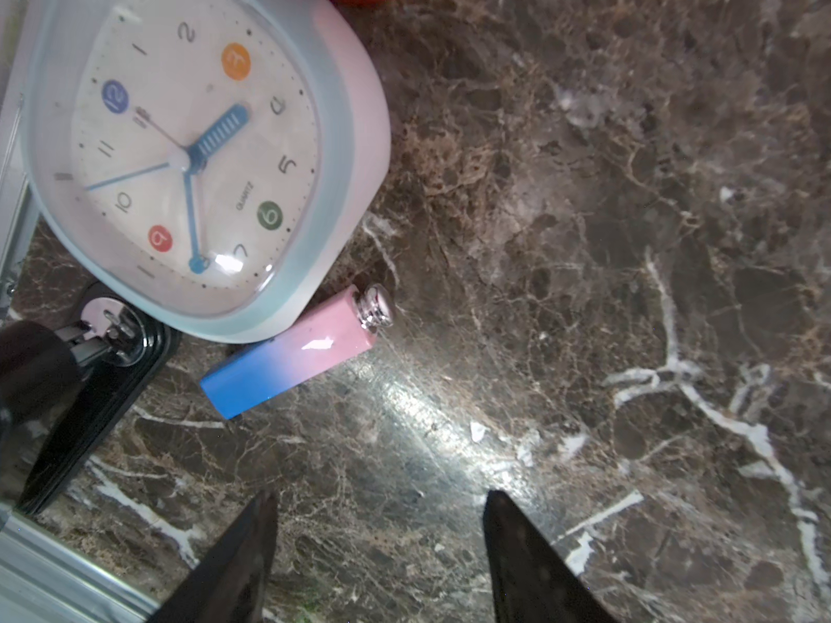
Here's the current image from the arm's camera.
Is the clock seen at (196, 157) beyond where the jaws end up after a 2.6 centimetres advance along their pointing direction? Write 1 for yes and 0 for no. 1
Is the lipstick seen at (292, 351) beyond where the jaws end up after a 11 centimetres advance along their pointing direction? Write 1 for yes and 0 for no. 0
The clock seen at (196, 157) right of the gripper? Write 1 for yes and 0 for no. 0
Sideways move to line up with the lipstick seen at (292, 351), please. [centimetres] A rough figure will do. left 3 centimetres
